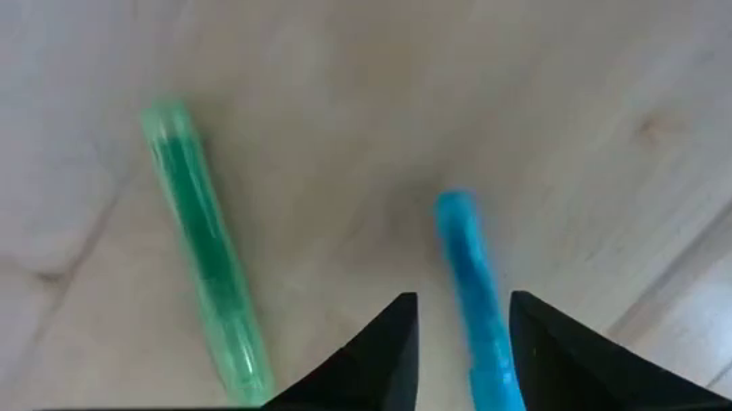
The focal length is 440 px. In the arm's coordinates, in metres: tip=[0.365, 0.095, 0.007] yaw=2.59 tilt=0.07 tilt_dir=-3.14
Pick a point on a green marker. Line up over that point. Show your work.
Green marker: at (233, 335)
Where the gripper would land: (466, 296)
Offset right in the image: about -0.062 m
Offset up in the image: about -0.009 m
Image right, in the arm's axes = (cos(yaw), sin(yaw)) = (cos(2.59), sin(2.59)) = (-0.852, 0.524)
Image up, in the arm's axes = (-sin(yaw), cos(yaw)) = (-0.524, -0.852)
Move = offset right * image right + offset up * image up = -0.062 * (-0.852, 0.524) + (-0.009) * (-0.524, -0.852) = (0.058, -0.025) m
Target = tip + move = (0.365, 0.095) + (0.058, -0.025) = (0.423, 0.070) m
Length of the move = sqrt(0.058^2 + (-0.025)^2) = 0.063 m
Lined up to begin with (within 0.02 m)? 0.063 >= 0.02, so no
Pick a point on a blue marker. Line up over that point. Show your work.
Blue marker: at (501, 410)
Where the gripper would land: (466, 296)
Offset right in the image: about 0.011 m
Offset up in the image: about -0.037 m
Image right, in the arm's axes = (cos(yaw), sin(yaw)) = (cos(2.59), sin(2.59)) = (-0.852, 0.524)
Image up, in the arm's axes = (-sin(yaw), cos(yaw)) = (-0.524, -0.852)
Move = offset right * image right + offset up * image up = 0.011 * (-0.852, 0.524) + (-0.037) * (-0.524, -0.852) = (0.010, 0.037) m
Target = tip + move = (0.365, 0.095) + (0.010, 0.037) = (0.375, 0.132) m
Length of the move = sqrt(0.010^2 + 0.037^2) = 0.038 m
Lined up to begin with (within 0.02 m)? 0.038 >= 0.02, so no
